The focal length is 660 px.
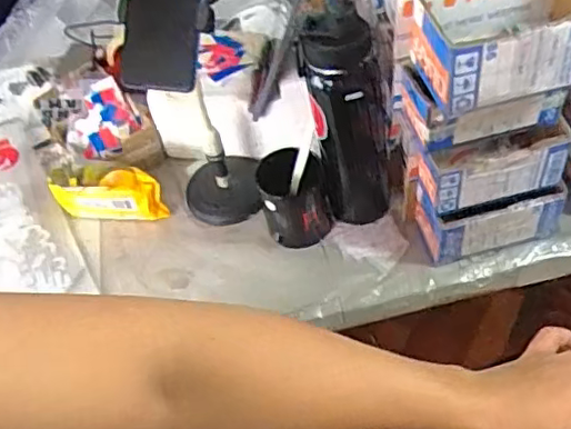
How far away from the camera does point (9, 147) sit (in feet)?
3.256

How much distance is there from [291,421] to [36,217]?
0.610 meters

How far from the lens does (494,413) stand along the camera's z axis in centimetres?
43.0

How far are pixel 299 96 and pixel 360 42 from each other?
0.604 ft

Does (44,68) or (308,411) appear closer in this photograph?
(308,411)

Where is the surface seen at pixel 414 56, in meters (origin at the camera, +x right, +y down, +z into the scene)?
(0.124, -0.150, 0.622)

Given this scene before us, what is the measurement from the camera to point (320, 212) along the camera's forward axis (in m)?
0.797

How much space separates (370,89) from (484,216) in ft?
0.629

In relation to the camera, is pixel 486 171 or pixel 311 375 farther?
pixel 486 171

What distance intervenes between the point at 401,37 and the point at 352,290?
0.303m

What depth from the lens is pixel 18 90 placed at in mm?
1079

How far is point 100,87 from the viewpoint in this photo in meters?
0.940

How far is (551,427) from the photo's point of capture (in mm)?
435

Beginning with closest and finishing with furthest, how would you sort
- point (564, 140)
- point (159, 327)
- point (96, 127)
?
point (159, 327) < point (564, 140) < point (96, 127)

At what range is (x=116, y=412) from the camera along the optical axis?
0.326m

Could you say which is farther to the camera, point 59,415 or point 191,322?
point 191,322

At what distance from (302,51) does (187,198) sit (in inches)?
12.14

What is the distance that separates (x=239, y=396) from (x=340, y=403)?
6.8 centimetres

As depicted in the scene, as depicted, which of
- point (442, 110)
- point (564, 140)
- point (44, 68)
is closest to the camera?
point (442, 110)

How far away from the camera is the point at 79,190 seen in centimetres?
85.9

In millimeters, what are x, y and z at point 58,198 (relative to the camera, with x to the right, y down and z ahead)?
(-292, -20, 880)

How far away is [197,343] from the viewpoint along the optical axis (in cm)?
36.7

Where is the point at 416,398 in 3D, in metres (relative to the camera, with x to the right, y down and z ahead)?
(0.086, 0.121, 0.421)
